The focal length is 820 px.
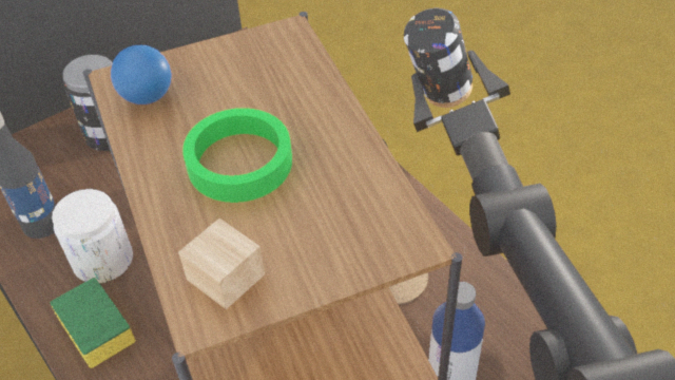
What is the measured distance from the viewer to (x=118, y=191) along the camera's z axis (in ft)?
4.382

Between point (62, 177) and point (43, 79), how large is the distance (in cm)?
20.9

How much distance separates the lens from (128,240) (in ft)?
4.006

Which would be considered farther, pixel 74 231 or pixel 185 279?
pixel 74 231

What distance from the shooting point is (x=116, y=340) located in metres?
1.114

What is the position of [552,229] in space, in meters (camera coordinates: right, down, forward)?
(0.281, 0.052, 1.063)

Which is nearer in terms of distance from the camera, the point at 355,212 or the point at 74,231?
the point at 355,212

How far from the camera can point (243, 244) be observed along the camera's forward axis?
0.644 m

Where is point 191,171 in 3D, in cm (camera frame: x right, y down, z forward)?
(-12.8, -1.6, 72.0)

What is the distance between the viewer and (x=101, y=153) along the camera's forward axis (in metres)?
1.395

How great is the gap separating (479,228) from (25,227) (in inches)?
27.00

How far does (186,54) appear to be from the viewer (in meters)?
0.864

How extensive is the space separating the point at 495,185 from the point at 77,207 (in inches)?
22.87

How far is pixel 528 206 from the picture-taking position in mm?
1058

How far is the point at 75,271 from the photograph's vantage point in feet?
3.958

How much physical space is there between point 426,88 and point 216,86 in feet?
1.693

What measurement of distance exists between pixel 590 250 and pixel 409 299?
4.183 ft

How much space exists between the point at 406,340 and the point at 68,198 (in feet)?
1.853

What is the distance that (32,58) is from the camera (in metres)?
1.420

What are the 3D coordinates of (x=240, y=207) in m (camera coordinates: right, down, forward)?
(-0.084, 0.015, 0.719)
